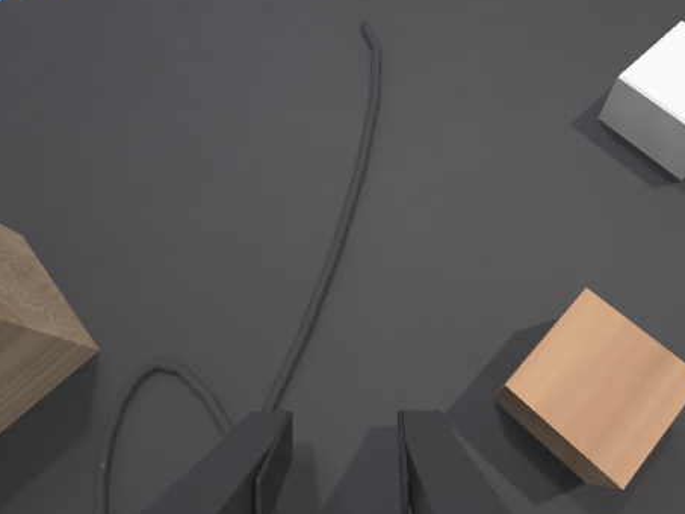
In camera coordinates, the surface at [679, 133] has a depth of 14.9 centimetres.
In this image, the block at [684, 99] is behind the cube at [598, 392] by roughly 2.8 centimetres.
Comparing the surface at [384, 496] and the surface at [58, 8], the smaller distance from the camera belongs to the surface at [384, 496].
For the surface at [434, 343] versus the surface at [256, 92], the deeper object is the surface at [256, 92].
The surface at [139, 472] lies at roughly 16.1 centimetres from the camera.
